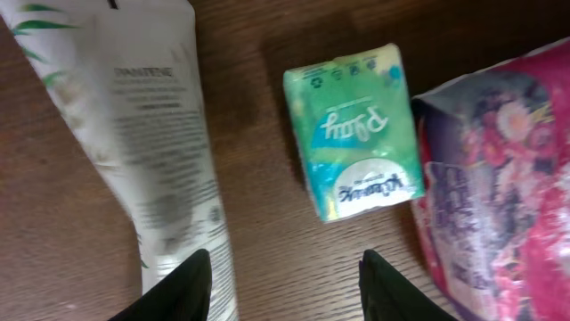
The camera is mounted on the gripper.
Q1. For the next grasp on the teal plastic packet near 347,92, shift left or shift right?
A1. Going by the photo, right.

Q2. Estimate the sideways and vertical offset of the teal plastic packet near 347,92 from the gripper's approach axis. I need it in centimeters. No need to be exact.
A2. It's 3 cm to the right and 5 cm up.

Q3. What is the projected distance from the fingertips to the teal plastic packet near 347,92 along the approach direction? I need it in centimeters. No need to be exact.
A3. 6 cm ahead.

